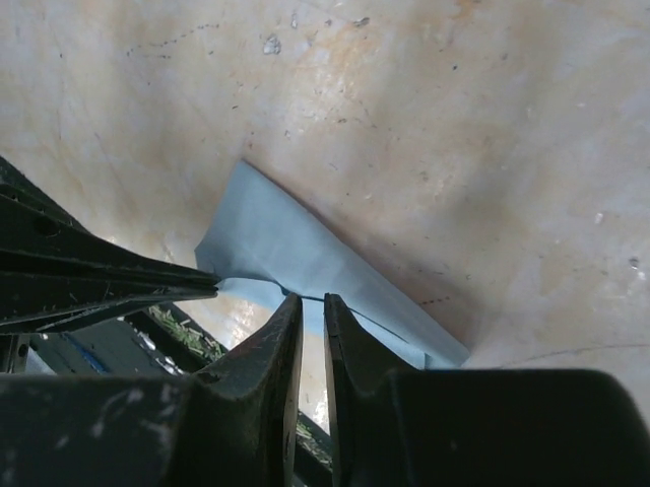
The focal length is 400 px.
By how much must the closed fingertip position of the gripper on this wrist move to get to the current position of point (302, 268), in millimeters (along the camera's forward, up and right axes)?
(43, 10, -7)

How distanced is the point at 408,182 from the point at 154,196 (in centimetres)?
15.5

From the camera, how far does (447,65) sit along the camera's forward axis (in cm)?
14.4

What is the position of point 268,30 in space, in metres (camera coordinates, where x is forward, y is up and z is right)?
(0.174, 0.095, -0.025)

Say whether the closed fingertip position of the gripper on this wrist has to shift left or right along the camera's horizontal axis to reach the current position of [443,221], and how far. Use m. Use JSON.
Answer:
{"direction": "right", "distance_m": 0.051}

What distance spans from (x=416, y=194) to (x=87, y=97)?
21.5 centimetres

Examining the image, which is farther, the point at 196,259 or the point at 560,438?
the point at 196,259

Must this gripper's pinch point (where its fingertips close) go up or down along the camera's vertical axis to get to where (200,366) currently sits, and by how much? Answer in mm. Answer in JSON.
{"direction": "down", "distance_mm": 62}

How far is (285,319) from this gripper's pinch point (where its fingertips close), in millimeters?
37

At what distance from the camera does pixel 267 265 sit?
20.4 centimetres

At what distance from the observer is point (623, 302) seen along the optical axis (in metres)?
0.14

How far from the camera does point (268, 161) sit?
0.19 metres

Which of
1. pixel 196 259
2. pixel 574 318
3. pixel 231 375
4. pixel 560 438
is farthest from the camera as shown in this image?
pixel 196 259

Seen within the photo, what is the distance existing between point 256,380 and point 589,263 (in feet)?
0.41

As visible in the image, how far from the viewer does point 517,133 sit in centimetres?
13.8

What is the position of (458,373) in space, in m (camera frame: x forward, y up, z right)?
(0.034, -0.011, 0.012)

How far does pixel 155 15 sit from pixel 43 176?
0.16 m

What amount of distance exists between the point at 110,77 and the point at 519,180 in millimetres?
227

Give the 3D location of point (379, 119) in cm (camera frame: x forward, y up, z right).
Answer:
(16.0, 5.2, 2.2)

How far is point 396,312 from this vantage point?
0.17 m

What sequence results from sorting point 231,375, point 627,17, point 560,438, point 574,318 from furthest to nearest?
point 574,318 > point 627,17 > point 231,375 > point 560,438

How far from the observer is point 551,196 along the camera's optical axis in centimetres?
13.8

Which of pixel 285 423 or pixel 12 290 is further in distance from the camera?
pixel 12 290

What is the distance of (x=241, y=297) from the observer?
220 mm

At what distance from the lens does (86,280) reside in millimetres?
157

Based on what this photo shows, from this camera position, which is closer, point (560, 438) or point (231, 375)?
point (560, 438)

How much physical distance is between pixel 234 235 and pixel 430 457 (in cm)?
19.2
